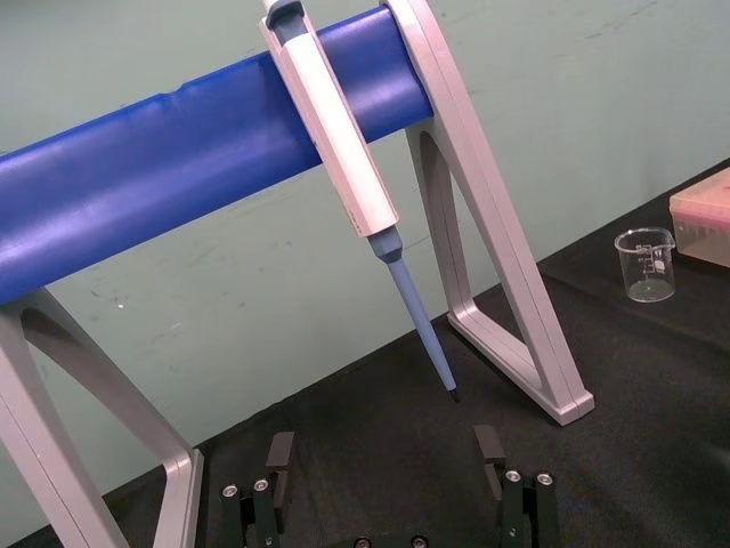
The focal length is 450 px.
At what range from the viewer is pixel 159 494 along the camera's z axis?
1.219ft

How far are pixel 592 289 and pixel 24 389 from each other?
0.392 m

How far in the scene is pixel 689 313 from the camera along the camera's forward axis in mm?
301

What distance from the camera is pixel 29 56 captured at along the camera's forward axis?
51.8cm

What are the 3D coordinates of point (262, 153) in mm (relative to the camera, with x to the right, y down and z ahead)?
(-59, -67, 251)

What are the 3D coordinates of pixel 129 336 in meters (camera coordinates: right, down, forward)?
(-0.337, 0.087, 0.633)

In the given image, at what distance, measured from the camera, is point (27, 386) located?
243 millimetres

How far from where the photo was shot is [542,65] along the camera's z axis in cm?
68.9

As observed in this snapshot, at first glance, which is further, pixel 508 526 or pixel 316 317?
pixel 316 317

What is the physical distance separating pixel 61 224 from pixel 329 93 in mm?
161

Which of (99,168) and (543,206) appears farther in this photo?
(543,206)

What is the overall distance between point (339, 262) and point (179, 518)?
1.378 feet

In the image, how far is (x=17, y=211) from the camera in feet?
0.787

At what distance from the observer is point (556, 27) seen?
0.678 m

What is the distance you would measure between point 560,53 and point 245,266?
22.80 inches

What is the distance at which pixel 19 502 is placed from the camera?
66.5cm

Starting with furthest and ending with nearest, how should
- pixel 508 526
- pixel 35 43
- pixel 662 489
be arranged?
pixel 35 43, pixel 662 489, pixel 508 526

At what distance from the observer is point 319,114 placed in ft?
0.724

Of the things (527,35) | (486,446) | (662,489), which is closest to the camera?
(486,446)

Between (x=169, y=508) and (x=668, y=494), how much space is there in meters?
0.324

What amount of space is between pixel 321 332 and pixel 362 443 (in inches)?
15.27

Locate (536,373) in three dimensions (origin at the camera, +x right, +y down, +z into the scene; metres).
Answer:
(0.111, 0.066, 0.299)

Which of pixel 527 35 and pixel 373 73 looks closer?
pixel 373 73
